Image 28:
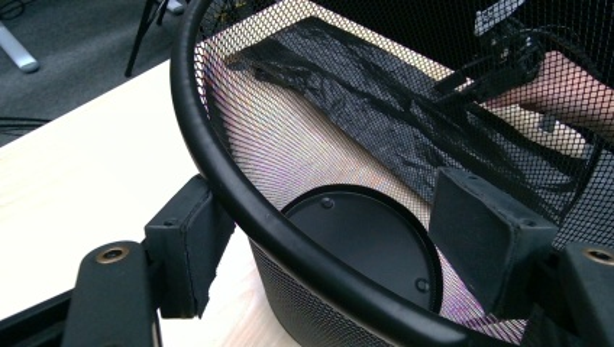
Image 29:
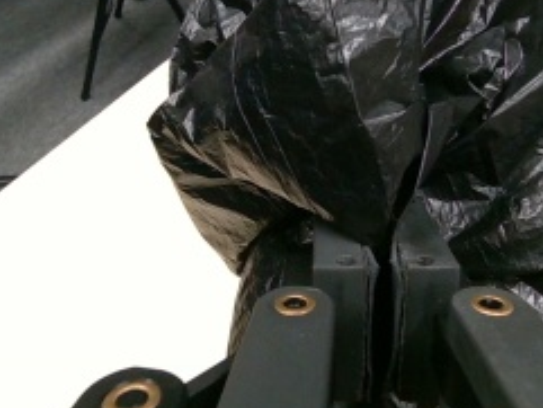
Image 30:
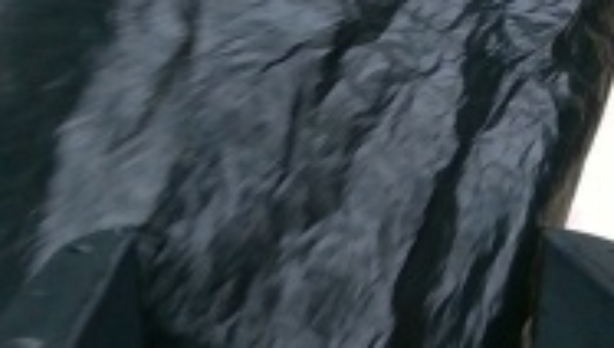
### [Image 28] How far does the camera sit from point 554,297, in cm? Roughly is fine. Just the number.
6

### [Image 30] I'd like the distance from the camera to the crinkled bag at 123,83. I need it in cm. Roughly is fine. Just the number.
14

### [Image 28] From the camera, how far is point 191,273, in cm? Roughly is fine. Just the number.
7

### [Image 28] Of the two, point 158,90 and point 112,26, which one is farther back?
point 112,26

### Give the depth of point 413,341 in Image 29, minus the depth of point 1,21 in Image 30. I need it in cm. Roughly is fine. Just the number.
-7

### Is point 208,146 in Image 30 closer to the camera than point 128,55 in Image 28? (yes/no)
yes

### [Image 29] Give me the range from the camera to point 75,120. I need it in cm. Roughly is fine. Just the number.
153

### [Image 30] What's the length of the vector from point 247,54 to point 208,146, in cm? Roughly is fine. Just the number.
2

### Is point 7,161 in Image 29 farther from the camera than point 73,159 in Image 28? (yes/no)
yes

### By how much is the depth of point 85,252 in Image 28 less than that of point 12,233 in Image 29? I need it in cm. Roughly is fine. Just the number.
16

